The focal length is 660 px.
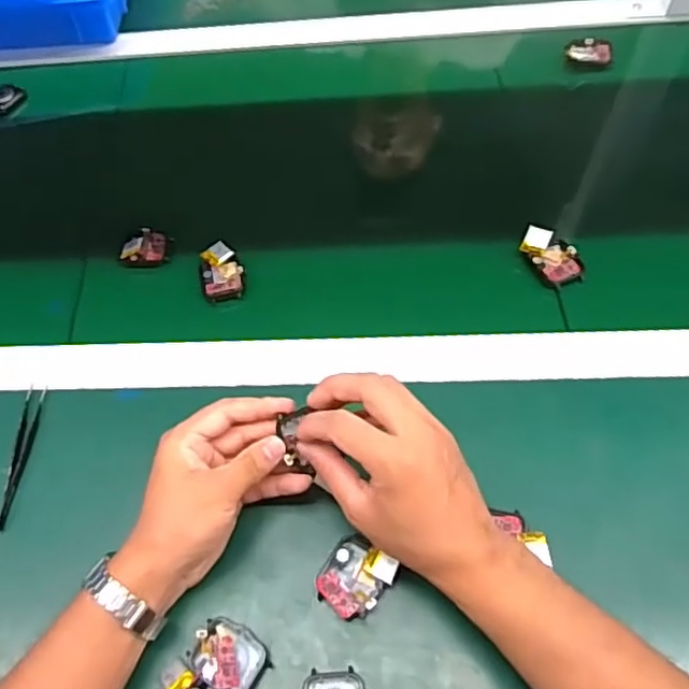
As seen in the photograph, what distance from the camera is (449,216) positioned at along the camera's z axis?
1.334 meters

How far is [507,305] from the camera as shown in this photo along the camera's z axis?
57.1cm

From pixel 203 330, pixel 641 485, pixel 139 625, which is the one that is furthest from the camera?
pixel 203 330

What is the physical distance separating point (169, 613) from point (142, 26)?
67.5 cm

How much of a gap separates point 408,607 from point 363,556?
0.042 meters

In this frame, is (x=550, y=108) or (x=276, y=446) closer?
(x=276, y=446)

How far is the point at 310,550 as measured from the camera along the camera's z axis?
0.448 meters

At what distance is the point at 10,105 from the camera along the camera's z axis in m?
0.694

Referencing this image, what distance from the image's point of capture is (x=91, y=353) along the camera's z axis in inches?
25.48

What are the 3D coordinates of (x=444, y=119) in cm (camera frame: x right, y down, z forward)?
(17.9, -41.1, 123.1)

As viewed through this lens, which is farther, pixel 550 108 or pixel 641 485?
pixel 550 108

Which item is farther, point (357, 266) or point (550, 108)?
point (550, 108)

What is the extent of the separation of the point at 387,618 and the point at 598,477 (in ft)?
0.596

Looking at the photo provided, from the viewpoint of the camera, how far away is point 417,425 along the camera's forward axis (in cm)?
38.1

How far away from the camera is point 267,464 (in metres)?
0.420

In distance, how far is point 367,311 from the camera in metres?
0.594

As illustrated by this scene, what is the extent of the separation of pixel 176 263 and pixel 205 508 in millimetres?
263

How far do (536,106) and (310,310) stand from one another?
0.768 metres

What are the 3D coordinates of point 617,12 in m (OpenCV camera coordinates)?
(0.292, -0.359, 0.745)

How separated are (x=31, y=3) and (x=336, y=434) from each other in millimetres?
619

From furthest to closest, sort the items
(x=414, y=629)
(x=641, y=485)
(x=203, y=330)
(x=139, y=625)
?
(x=203, y=330), (x=641, y=485), (x=414, y=629), (x=139, y=625)

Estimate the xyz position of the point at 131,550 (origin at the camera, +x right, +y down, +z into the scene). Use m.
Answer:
(-0.129, 0.125, 0.390)

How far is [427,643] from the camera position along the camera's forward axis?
0.418 m
